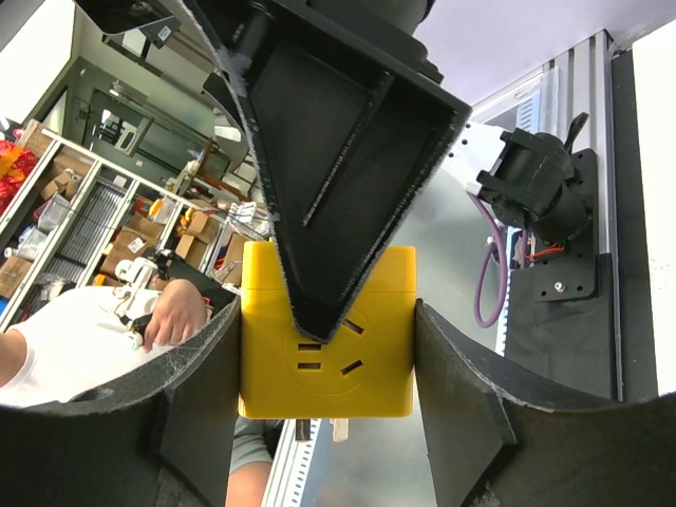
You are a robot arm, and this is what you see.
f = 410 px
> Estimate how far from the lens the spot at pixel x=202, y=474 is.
Looks like 9.3 cm.
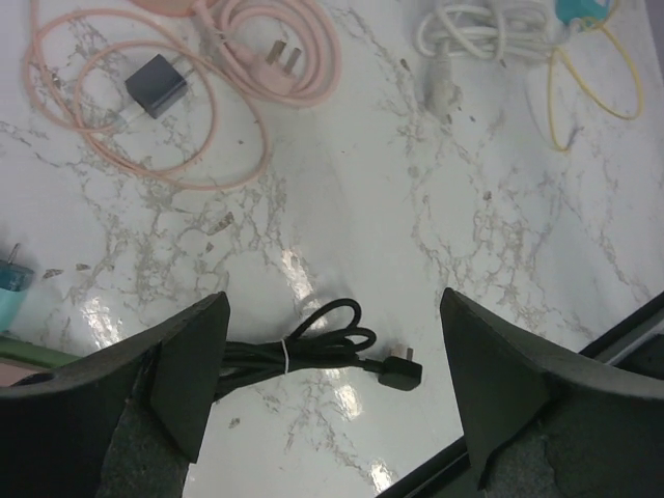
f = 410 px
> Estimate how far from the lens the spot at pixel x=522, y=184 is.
Looks like 46.2 cm.
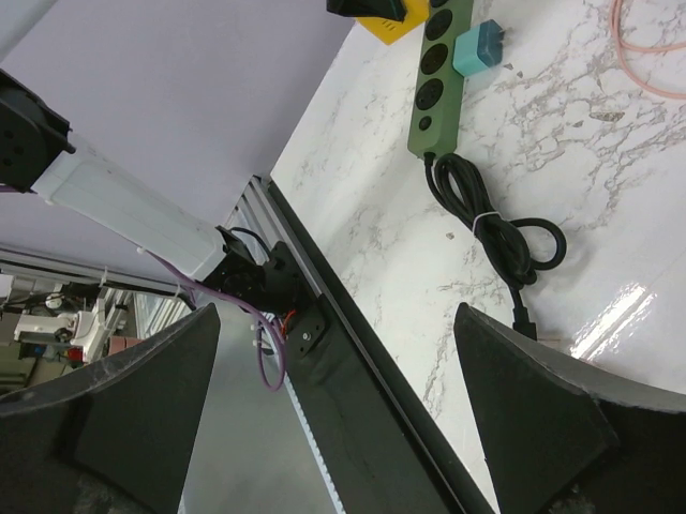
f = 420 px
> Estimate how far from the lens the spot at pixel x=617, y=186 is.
Looks like 32.1 cm.
